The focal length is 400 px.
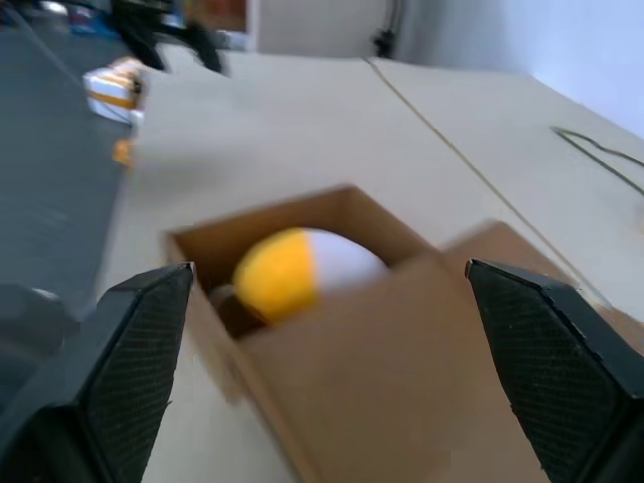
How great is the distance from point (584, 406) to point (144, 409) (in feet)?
0.243

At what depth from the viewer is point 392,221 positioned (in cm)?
26.2

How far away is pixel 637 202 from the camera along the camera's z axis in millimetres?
501

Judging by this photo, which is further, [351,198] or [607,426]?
[351,198]

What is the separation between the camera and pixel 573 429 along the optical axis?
0.212ft

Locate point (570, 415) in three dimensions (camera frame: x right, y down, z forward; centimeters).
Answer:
(4.2, 2.9, 6.5)

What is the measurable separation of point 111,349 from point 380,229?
22.6cm

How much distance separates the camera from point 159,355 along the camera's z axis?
79 mm

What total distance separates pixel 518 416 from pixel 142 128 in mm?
502

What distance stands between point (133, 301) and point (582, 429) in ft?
0.257

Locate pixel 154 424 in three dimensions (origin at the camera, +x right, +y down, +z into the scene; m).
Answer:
(-0.032, 0.036, 0.077)

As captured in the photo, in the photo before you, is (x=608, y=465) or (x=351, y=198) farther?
(x=351, y=198)

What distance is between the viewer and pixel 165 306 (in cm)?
8.3

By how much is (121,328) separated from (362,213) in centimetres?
23.0

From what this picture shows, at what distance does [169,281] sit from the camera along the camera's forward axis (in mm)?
88

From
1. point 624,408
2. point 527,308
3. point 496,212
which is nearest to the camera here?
point 624,408

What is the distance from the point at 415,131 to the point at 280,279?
436 millimetres

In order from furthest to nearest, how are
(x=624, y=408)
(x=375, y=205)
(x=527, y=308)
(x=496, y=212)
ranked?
(x=496, y=212), (x=375, y=205), (x=527, y=308), (x=624, y=408)

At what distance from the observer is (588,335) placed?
6.4cm

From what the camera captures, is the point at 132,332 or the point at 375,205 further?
the point at 375,205

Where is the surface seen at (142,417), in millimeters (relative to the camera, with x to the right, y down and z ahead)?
(-31, 31, 70)

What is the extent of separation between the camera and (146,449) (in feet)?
0.241

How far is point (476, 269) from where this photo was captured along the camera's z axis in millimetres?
102
